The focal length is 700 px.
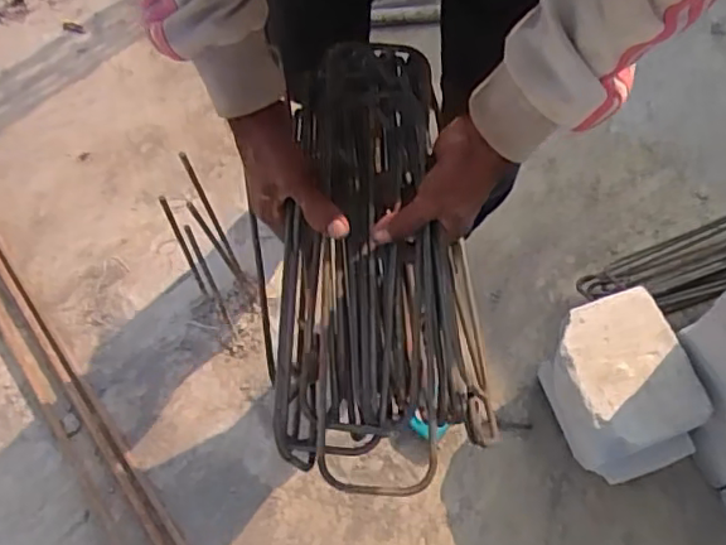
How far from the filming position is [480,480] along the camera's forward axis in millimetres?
1075

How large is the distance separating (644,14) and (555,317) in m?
0.783

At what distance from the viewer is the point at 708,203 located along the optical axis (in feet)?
4.173

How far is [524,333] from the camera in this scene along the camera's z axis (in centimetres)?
116.5

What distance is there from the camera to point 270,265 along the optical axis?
130.3 cm

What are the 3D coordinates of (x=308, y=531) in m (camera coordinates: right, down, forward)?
(-0.082, 0.390, 1.055)

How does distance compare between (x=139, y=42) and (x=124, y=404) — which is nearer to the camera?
(x=124, y=404)

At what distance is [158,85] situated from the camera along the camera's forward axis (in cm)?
152.7

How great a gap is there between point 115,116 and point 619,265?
3.415 ft

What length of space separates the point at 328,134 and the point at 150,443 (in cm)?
69.8

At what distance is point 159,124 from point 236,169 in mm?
231

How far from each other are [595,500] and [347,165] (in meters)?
0.708

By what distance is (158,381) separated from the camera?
1.178 metres

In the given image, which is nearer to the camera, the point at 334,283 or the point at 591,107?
the point at 591,107

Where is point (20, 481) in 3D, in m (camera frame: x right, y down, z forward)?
(-0.540, 0.329, 1.110)

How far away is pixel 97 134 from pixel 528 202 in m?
0.871

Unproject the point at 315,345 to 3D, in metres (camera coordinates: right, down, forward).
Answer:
(-0.041, 0.063, 0.610)

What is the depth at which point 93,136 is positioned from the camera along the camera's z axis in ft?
4.693

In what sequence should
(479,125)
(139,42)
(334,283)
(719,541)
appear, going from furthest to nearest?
(139,42) > (719,541) > (334,283) > (479,125)

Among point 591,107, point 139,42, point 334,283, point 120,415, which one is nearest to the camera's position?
point 591,107

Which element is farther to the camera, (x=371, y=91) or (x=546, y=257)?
(x=546, y=257)

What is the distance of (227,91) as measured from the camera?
560 millimetres

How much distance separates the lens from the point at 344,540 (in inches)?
41.22
